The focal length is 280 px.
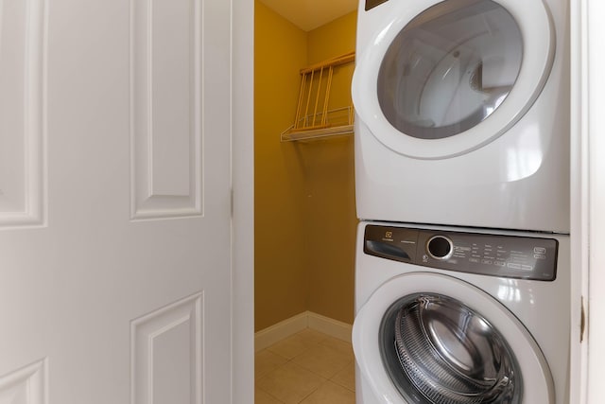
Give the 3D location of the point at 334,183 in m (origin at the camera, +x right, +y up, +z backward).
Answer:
(0.24, 0.15, -2.19)

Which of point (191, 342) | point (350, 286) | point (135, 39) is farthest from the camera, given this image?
point (350, 286)

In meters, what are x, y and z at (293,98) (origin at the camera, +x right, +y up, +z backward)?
(-0.07, 0.82, -2.28)

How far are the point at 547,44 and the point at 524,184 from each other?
30 cm

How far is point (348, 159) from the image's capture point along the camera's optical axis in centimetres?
211

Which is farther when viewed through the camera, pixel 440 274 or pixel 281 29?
pixel 281 29

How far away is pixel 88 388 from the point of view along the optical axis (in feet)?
1.57

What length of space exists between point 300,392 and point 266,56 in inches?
85.0

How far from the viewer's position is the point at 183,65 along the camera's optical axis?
66 cm

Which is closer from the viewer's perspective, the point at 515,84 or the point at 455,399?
the point at 515,84

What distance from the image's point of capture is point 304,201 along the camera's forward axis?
7.82ft

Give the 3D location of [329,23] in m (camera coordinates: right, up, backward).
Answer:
(0.21, 1.38, -2.20)

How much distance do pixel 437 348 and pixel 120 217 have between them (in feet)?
3.08

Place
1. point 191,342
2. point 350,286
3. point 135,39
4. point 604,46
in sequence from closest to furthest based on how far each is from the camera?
point 604,46 → point 135,39 → point 191,342 → point 350,286

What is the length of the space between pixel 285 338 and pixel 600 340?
2.10 metres

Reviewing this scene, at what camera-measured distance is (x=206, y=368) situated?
0.74 m

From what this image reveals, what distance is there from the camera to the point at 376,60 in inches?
34.8

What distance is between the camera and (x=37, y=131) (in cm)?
42

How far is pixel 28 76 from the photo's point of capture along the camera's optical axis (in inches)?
16.1

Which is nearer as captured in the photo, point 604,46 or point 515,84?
point 604,46

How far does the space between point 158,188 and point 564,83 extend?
2.88 ft

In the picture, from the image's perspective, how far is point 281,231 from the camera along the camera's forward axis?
2186 millimetres

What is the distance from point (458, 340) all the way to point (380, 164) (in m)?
0.57
